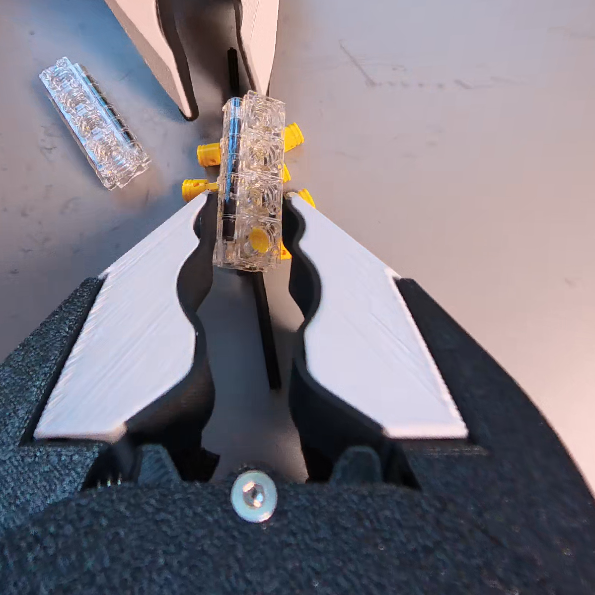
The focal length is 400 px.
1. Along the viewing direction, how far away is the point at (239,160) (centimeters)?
That's 14.0 centimeters.
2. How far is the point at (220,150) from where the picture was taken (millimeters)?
It's roughly 145 millimeters from the lens.
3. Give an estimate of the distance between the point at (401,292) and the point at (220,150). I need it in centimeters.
They're about 9.2 centimeters apart.
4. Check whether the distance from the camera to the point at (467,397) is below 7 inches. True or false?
True
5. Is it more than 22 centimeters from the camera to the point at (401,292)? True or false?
False
